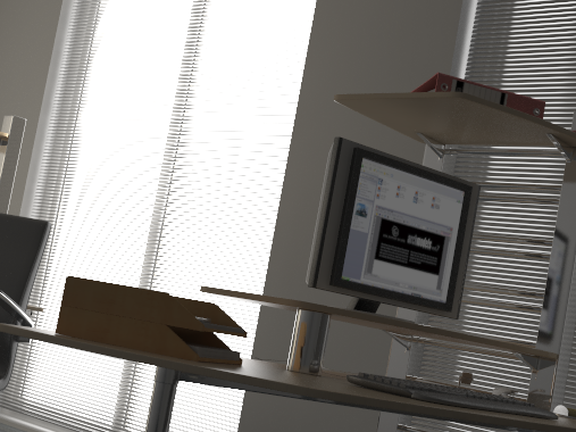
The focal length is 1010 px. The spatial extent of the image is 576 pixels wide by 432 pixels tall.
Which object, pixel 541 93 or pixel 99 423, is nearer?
pixel 541 93

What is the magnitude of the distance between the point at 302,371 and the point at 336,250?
1.21 feet

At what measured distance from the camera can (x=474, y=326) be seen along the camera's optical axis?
12.9 feet

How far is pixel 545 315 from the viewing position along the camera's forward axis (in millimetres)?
2740

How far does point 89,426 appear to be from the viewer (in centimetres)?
524

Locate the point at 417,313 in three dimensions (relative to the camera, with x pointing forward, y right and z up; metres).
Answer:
(3.01, 0.39, -0.29)

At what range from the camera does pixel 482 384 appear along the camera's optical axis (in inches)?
151

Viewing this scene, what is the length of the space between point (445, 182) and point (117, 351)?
1.20 m

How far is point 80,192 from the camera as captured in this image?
5680 mm

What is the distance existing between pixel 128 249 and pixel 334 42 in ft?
5.61

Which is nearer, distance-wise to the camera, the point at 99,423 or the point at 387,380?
the point at 387,380

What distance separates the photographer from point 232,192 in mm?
5085

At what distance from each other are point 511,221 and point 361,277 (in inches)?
61.5

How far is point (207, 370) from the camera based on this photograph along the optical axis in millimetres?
1707

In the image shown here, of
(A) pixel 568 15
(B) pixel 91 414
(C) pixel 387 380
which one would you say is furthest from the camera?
(B) pixel 91 414

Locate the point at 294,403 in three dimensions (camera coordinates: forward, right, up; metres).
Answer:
(4.32, 0.03, -0.81)

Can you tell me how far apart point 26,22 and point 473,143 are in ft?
13.3

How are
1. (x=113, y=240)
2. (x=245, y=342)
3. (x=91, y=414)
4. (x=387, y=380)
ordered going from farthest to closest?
(x=113, y=240), (x=91, y=414), (x=245, y=342), (x=387, y=380)

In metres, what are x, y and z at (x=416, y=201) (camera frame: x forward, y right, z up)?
(2.62, 0.33, 0.04)

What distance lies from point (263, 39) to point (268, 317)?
1504mm

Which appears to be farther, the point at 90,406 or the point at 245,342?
the point at 90,406

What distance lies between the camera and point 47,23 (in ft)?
20.1

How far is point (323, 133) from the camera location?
453 cm
